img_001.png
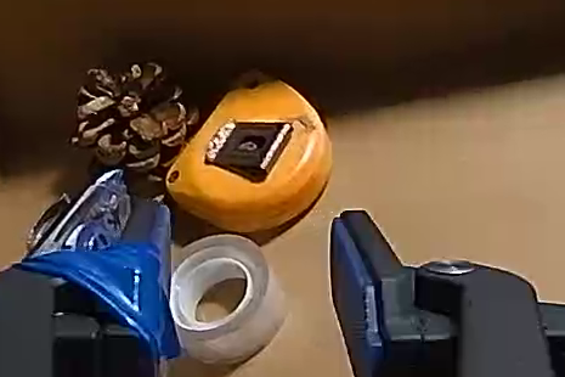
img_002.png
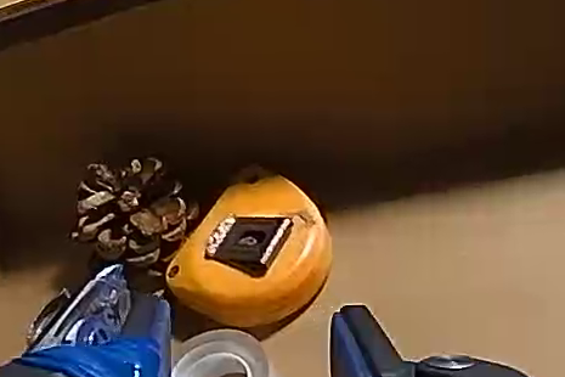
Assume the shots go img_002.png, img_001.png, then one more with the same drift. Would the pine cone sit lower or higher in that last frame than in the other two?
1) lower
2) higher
2
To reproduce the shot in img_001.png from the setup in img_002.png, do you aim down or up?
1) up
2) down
2
